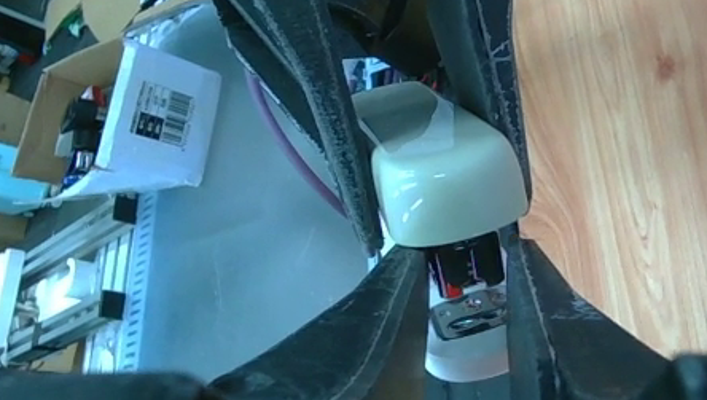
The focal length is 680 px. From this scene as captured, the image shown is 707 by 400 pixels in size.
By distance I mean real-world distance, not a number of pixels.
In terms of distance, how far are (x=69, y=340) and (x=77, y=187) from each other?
0.761 ft

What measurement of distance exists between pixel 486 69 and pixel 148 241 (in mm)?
701

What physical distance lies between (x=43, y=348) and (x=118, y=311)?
0.162 metres

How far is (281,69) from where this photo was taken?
17.9 cm

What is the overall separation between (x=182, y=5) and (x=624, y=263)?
631 mm

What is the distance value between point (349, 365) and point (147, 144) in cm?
65.0

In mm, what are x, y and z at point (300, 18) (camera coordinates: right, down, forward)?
(-10, -36, 136)

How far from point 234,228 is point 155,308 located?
0.469 feet

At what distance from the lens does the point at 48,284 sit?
0.940 meters

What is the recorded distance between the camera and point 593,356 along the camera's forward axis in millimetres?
77

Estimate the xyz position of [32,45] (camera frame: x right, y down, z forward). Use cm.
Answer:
(-181.9, -90.0, 424.4)

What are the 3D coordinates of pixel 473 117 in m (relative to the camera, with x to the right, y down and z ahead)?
(0.027, -0.019, 0.150)

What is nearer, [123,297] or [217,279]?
[217,279]

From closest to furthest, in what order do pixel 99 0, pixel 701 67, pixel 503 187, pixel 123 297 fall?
pixel 503 187 < pixel 701 67 < pixel 123 297 < pixel 99 0

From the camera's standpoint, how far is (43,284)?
0.953m

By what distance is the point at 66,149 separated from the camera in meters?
0.836

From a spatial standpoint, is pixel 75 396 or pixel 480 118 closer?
pixel 75 396

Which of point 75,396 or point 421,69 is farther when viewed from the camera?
point 421,69

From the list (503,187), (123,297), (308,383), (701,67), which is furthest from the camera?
(123,297)

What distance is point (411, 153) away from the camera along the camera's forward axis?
138 millimetres

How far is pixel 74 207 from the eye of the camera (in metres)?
0.978

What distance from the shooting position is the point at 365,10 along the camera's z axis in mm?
438

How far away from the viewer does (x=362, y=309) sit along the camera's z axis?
0.326 feet
